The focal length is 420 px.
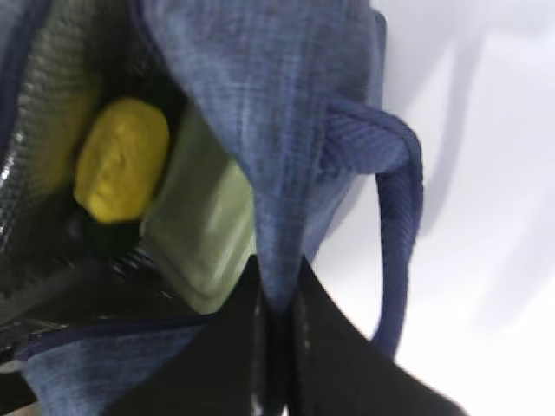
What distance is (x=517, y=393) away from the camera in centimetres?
21.7

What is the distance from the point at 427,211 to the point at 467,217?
2.0cm

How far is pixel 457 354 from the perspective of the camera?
23.1 cm

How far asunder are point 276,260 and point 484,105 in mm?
170

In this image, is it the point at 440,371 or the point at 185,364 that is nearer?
the point at 185,364

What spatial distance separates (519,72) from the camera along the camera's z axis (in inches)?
8.28

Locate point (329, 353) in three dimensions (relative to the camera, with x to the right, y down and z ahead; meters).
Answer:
(0.008, 0.027, 0.072)

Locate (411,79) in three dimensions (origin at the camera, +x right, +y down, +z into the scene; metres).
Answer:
(0.073, -0.063, 0.237)

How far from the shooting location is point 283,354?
0.317 ft

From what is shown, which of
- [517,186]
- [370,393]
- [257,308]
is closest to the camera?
[370,393]

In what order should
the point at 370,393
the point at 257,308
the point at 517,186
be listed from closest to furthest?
the point at 370,393, the point at 257,308, the point at 517,186

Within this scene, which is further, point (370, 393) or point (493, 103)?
point (493, 103)

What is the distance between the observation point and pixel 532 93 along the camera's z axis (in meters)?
0.208

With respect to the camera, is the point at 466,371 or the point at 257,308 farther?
the point at 466,371

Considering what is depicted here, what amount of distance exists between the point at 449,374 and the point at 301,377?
202 millimetres

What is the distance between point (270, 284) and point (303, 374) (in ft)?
0.108

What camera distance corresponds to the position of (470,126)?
222 millimetres

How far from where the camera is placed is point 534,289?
0.212 metres

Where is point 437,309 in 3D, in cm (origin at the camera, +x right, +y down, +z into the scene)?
(8.7, 6.5, 23.5)

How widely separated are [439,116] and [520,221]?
6.7 centimetres

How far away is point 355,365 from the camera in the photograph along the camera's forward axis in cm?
6.8

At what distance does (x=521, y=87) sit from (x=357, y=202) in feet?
0.335

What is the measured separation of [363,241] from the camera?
25.5 cm
